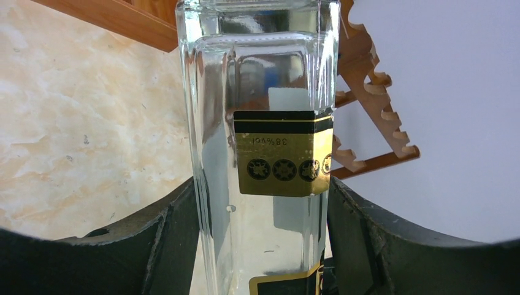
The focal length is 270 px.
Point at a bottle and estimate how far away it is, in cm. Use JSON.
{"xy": [259, 45], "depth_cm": 9.0}
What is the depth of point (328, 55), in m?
0.093
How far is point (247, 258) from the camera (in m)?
0.114
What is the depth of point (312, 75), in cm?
9.3
